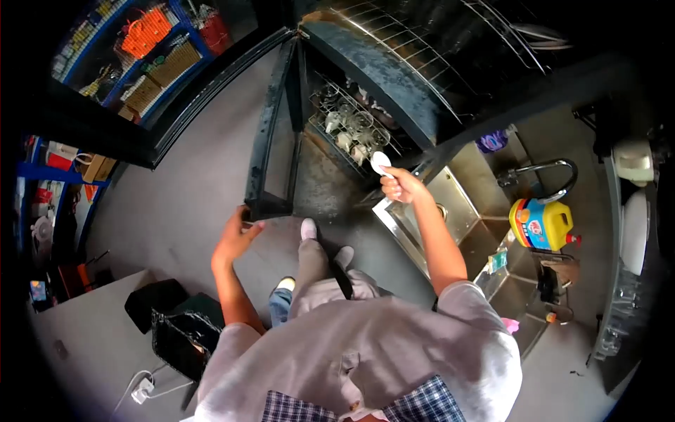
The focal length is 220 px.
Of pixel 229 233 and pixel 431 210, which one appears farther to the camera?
pixel 431 210

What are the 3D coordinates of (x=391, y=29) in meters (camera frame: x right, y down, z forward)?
(0.132, -0.520, 0.437)

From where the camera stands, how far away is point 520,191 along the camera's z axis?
2.170ft

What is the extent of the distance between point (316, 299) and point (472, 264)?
0.637 metres

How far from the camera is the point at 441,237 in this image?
43.0 centimetres

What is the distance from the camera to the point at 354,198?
1.354m

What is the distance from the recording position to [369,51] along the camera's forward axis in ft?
1.446

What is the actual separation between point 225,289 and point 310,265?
0.497 metres

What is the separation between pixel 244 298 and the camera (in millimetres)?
377

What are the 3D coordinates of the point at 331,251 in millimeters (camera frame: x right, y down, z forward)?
(-85, 241, 1378)

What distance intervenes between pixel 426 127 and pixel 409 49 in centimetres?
26.5

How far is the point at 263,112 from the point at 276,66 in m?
0.142

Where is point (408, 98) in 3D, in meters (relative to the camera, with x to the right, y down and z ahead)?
(0.152, -0.276, 0.450)

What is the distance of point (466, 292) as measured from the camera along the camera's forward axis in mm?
322

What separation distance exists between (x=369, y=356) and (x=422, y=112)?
0.505 metres

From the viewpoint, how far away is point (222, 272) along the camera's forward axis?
1.185ft

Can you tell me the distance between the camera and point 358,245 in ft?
4.585

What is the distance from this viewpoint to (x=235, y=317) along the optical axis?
0.356 m

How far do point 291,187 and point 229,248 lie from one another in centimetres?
88.9
